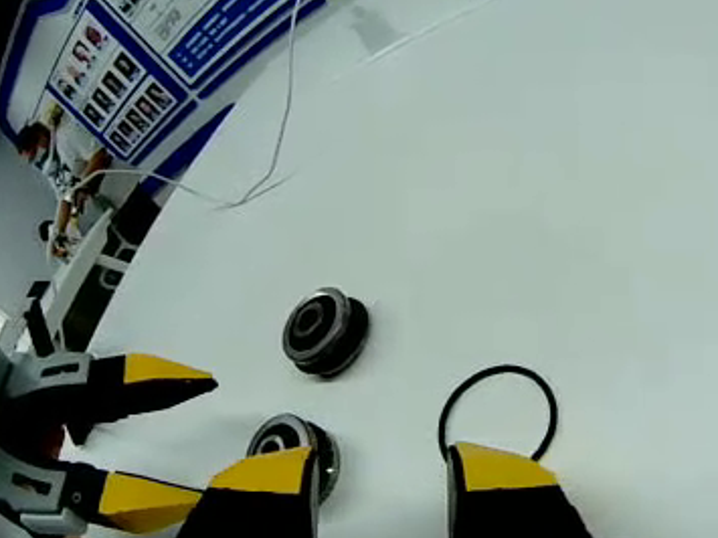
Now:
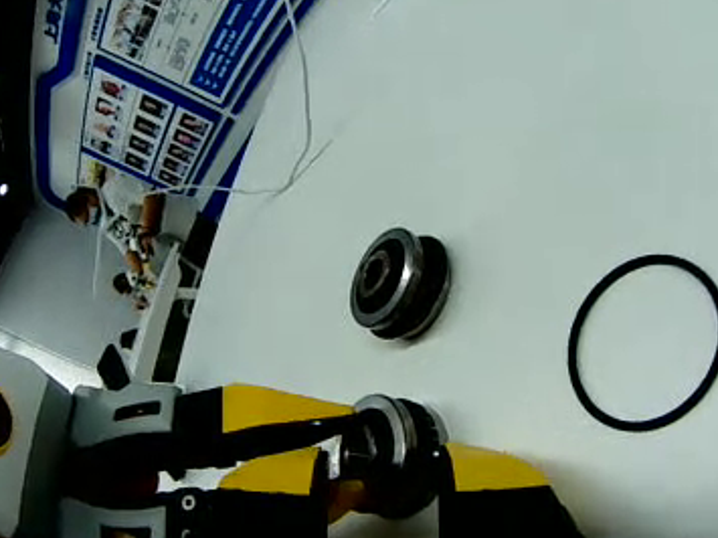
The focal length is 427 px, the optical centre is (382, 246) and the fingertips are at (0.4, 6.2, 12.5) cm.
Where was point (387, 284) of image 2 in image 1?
[317, 331]
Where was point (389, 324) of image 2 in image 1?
[311, 363]
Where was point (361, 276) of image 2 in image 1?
[295, 318]
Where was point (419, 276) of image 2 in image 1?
[343, 331]
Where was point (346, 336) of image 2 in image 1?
[272, 362]
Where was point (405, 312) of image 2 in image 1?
[326, 357]
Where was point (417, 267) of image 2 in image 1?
[343, 325]
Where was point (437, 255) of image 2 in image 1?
[361, 318]
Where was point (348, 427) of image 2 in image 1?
[267, 436]
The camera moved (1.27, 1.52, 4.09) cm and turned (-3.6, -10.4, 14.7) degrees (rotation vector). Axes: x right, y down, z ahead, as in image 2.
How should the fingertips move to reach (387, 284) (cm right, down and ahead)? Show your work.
In image 1: (317, 331)
Lens distortion: small
Corrected for the turn = (317, 331) rotated by (3.6, 10.4, -14.7) degrees = (414, 307)
Parallax in x = 414 - 387 = 27 px
Pixels from centre = 414 - 382 = 32 px
Depth = (focal length × move right - pixels from centre × move ahead) / parallax = (427 × 1.27 - 32 × 4.09) / 27 = (542.29 - 130.88) / 27 = 411.41 / 27 = 15.2 cm
Right of the camera = (x - centre x) × depth / focal length = (387 - 382) × 15.2 / 427 = 0.2 cm
Down from the camera = (y - centre y) × depth / focal length = (284 - 246) × 15.2 / 427 = 1.4 cm
Offset = (right, down, depth) - fingertips = (0.2, 1.4, 15.2) - (0.4, 6.2, 12.5) = (-0.2, -4.8, 2.7) cm
Between the fingers? no
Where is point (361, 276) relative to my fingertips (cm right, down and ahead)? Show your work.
In image 1: (295, 318)
Lens distortion: small
Corrected for the turn = (295, 318) rotated by (3.6, 10.4, -14.7) degrees = (390, 299)
Parallax in x = 390 - 361 = 29 px
Pixels from centre = 390 - 382 = 8 px
Depth = (focal length × move right - pixels from centre × move ahead) / parallax = (427 × 1.27 - 8 × 4.09) / 29 = (542.29 - 32.72) / 29 = 509.57 / 29 = 17.6 cm
Right of the camera = (x - centre x) × depth / focal length = (361 - 382) × 17.6 / 427 = -0.9 cm
Down from the camera = (y - centre y) × depth / focal length = (276 - 246) × 17.6 / 427 = 1.2 cm
Offset = (right, down, depth) - fingertips = (-0.9, 1.2, 17.6) - (0.4, 6.2, 12.5) = (-1.3, -5.0, 5.1) cm
Between the fingers? no
